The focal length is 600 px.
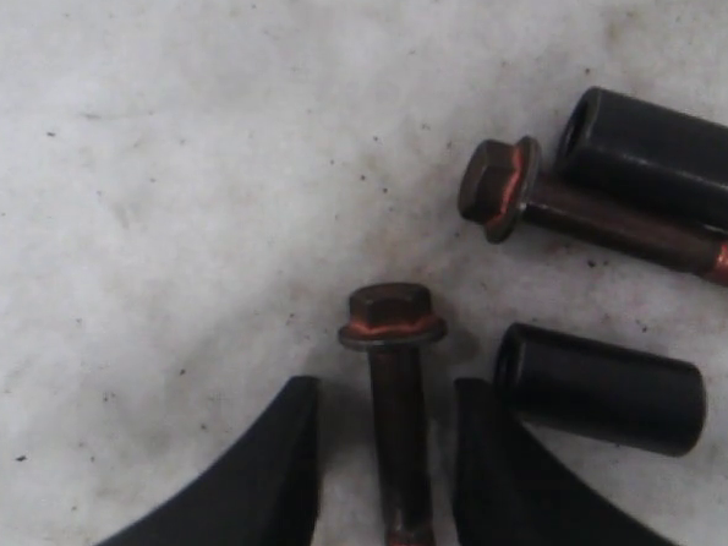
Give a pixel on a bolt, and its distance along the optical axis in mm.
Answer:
[398, 396], 112 mm

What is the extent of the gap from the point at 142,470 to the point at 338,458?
3.9 centimetres

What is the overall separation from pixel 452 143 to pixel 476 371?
0.151ft

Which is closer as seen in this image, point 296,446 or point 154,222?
point 296,446

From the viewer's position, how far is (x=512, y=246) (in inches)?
4.73

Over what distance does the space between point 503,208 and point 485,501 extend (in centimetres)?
4.8

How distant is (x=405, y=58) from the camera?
11.8 cm

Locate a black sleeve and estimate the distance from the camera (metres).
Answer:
(662, 157), 0.103 metres

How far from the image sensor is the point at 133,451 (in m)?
0.125

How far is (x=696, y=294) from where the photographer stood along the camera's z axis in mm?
120

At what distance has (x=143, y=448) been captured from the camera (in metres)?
0.125

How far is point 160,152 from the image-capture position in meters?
0.120

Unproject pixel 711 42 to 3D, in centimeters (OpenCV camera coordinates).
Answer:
(6.8, -4.5, 11.6)

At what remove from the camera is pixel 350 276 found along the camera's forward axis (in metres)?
0.121

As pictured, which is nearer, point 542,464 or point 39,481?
point 542,464

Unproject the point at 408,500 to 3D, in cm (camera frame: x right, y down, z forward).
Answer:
(0.8, 4.2, 11.4)

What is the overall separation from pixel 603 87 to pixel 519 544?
0.285 feet

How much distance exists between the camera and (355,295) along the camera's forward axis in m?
0.113
